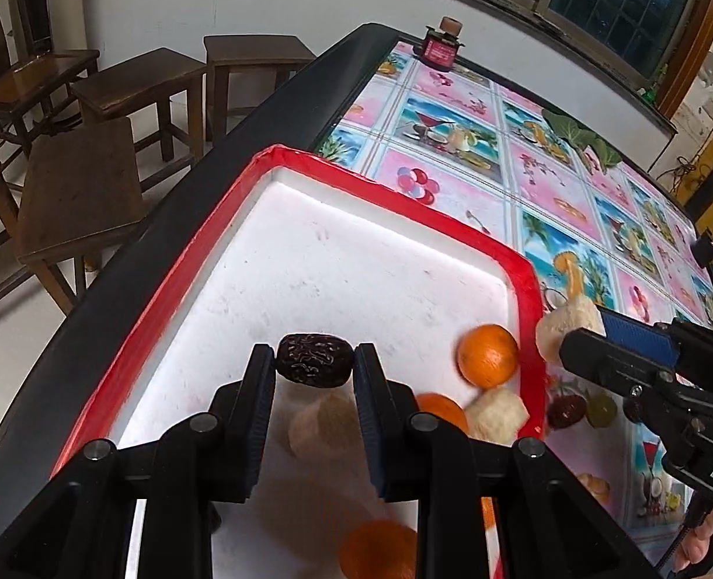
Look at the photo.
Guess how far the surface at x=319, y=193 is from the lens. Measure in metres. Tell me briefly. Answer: The surface at x=319, y=193 is at a depth of 0.235 m.
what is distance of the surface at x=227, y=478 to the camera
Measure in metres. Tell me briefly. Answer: Looking through the camera, the surface at x=227, y=478 is about 0.066 m away.
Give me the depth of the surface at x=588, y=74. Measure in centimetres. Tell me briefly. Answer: The camera is separated from the surface at x=588, y=74 by 97.4 cm.
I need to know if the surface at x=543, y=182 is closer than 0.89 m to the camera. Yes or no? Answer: Yes
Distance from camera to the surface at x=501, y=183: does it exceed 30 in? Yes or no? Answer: No
